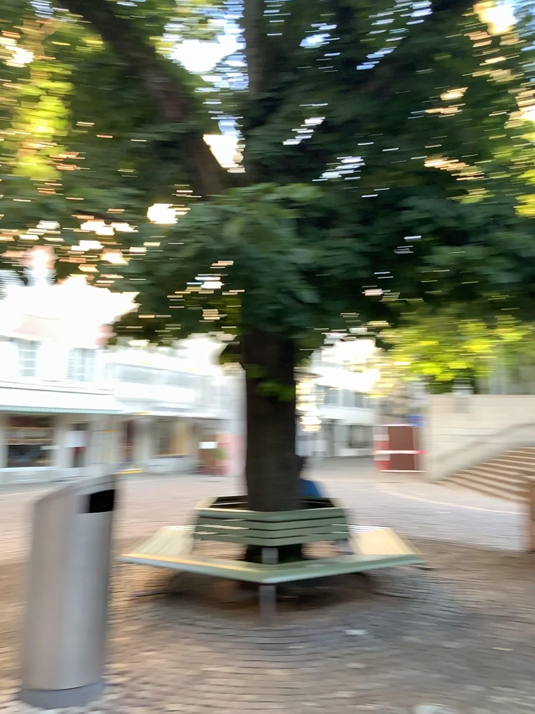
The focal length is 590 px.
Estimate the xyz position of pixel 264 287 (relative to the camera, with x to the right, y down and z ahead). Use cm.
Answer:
(-1, -51, 489)

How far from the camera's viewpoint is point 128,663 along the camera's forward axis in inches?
142

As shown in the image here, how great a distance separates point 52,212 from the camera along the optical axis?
403cm

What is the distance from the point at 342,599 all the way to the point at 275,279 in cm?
266

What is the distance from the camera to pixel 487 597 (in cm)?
498

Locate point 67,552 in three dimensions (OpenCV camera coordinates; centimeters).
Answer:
(-104, 106, 310)

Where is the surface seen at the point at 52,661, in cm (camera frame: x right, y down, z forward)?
(-114, 166, 316)

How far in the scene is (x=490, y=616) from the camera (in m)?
4.51

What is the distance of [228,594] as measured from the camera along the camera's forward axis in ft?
16.3

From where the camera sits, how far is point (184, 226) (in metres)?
4.04

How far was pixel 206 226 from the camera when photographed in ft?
12.8

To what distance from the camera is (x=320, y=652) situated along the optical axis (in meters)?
3.79

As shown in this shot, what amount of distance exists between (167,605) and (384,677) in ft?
6.38

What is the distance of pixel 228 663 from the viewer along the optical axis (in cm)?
361
